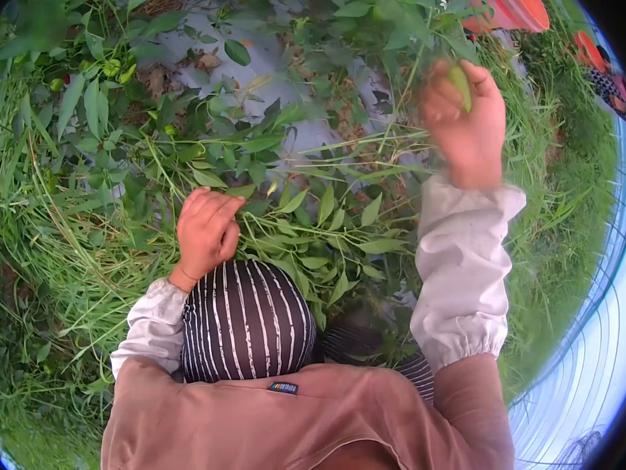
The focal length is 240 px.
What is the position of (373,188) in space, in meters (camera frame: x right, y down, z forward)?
(0.126, -0.095, 0.481)

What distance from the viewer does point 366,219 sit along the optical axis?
43.2 cm

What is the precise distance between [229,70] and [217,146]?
0.216 metres

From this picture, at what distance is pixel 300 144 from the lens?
0.486 metres

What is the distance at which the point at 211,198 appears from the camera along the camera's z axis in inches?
11.56

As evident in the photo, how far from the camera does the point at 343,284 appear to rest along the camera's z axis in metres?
0.362

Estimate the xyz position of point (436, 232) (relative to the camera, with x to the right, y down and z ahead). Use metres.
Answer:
(0.142, -0.003, 0.250)

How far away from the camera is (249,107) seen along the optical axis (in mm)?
425

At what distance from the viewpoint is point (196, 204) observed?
0.290 meters

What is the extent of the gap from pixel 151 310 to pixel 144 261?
19.7cm

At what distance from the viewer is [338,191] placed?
49.2 centimetres

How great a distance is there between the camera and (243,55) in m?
0.275

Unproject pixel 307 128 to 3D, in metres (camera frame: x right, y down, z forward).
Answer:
(-0.008, -0.224, 0.475)

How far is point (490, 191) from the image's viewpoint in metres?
0.187
